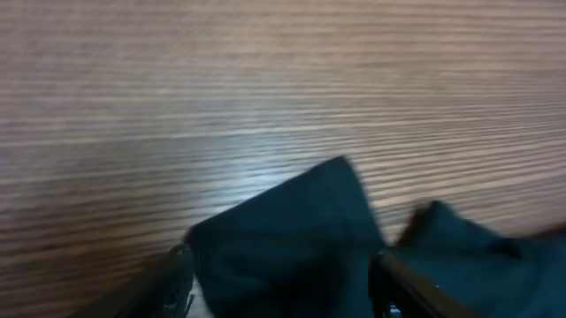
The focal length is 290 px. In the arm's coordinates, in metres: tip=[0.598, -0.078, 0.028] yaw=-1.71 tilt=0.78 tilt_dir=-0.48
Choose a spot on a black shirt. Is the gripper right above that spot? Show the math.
Black shirt: at (296, 225)
Spot straight below the gripper: (260, 256)
Gap right in the image ≈ 0.018 m
Gap up in the image ≈ 0.014 m
Image right, in the arm's axes = (cos(yaw), sin(yaw)) = (cos(-1.71), sin(-1.71)) = (-0.139, -0.990)
Image up, in the arm's axes = (-sin(yaw), cos(yaw)) = (0.990, -0.139)
Move = gap right * image right + gap up * image up = 0.018 * (-0.139, -0.990) + 0.014 * (0.990, -0.139) = (0.011, -0.020) m
New position = tip + move = (0.598, -0.078) + (0.011, -0.020) = (0.609, -0.098) m
Length of the move = sqrt(0.011^2 + (-0.020)^2) = 0.023 m
Lined up (within 0.02 m)? 0.023 >= 0.02, so no
